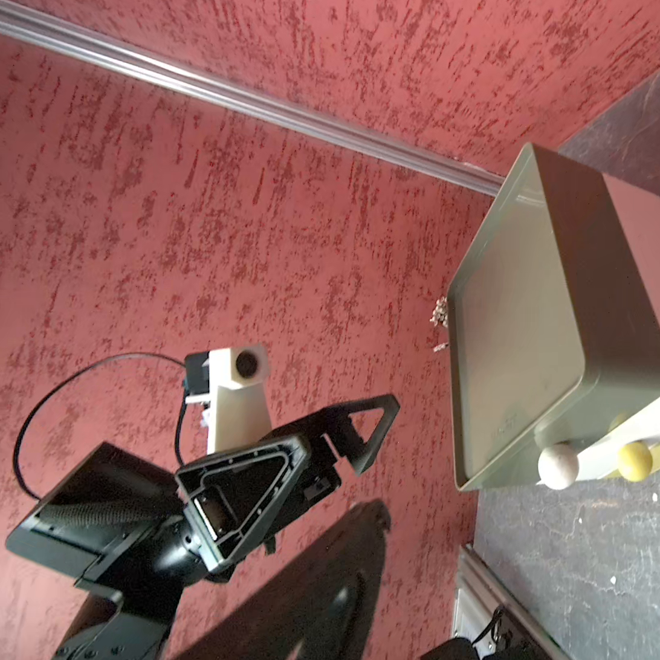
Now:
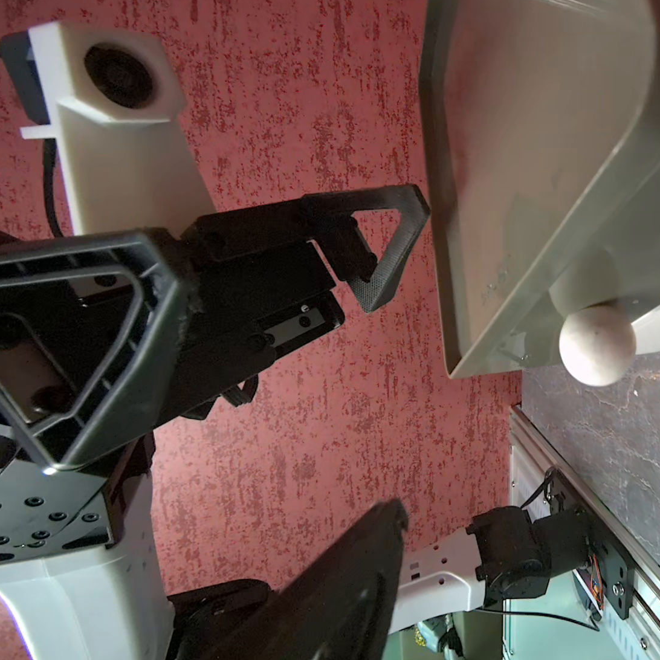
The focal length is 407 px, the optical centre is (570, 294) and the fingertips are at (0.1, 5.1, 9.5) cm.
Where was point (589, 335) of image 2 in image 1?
[555, 459]
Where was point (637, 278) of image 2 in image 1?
[582, 428]
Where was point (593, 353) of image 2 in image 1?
[557, 469]
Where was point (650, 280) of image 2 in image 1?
[589, 429]
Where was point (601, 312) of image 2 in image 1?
[562, 447]
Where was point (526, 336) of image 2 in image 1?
[515, 464]
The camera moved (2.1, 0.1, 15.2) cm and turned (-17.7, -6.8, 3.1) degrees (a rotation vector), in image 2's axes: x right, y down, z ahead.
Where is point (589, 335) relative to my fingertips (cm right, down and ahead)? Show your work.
Same point in image 1: (555, 459)
Lens distortion: small
With the camera's turn undone = (555, 459) rotated by (17.7, 6.8, -3.1) degrees = (608, 325)
Disparity in x = 608 - 589 = 19 px
Pixels from centre = 608 - 570 = 38 px
Depth = (focal length * move right - pixels from centre * move ahead) / disparity = (407 * 2.1 - 38 * 15.2) / 19 = (854.7 - 577.6) / 19 = 277.1 / 19 = 14.6 cm
Right of the camera ≈ 0.7 cm
Down from the camera ≈ 1.3 cm
From the fingertips = (right, down, depth) - fingertips = (0.7, 1.3, 14.6) - (0.1, 5.1, 9.5) = (0.6, -3.8, 5.1) cm
Would the fingertips close on that exact spot? no
